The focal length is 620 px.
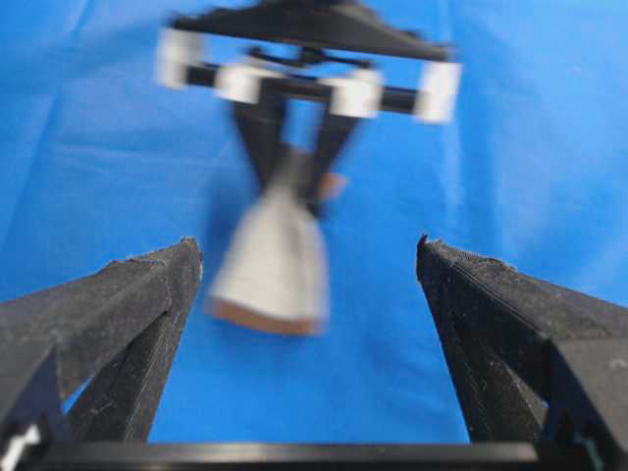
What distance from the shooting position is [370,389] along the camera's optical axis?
31.0cm

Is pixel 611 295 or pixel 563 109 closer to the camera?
pixel 611 295

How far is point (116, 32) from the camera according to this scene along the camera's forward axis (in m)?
0.436

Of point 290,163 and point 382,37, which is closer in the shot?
point 382,37

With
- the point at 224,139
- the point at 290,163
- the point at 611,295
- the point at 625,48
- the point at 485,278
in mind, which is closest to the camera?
the point at 485,278

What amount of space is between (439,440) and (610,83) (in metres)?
0.285

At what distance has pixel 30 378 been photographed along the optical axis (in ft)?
0.294

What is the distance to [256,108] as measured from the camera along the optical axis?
10.64 inches

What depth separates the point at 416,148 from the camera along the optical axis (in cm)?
39.1

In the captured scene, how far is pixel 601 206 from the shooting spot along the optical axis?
14.67 inches

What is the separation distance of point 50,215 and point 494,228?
0.836 ft

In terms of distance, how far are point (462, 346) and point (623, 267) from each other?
0.258m

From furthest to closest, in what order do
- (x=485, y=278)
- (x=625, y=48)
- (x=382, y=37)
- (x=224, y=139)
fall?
1. (x=625, y=48)
2. (x=224, y=139)
3. (x=382, y=37)
4. (x=485, y=278)

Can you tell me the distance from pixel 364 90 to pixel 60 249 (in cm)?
19.2

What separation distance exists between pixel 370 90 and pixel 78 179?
194 mm

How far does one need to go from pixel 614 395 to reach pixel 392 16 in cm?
41.2

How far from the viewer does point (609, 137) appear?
0.403m

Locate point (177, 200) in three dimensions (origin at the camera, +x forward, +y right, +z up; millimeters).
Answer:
(365, -74, 18)

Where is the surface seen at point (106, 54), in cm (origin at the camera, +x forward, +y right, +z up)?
(42.5, -13.4, 12.1)

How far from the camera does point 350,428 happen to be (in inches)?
11.78

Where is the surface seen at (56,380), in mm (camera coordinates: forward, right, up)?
(91, -36, -22)

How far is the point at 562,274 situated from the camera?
34.7 centimetres

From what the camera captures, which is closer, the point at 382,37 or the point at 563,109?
the point at 382,37
